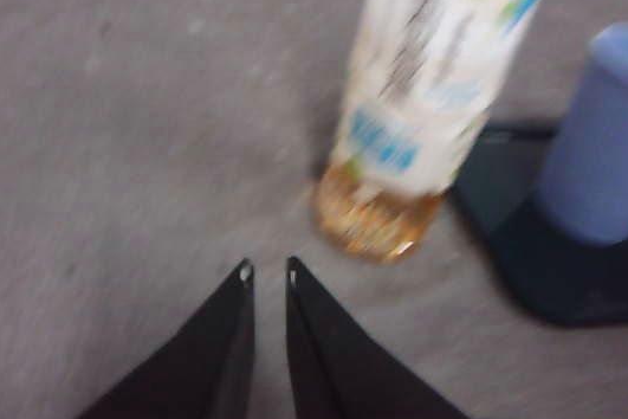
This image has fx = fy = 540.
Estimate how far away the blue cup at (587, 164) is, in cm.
31.7
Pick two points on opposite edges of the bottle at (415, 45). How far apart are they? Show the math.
Actual span ≈ 6.2 cm
Edge pixels: (361, 22), (502, 83)
Span in the image = √((502 − 361)² + (83 − 22)²) = 154 px
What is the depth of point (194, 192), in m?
0.313
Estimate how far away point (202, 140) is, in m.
0.350
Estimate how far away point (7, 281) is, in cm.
25.3
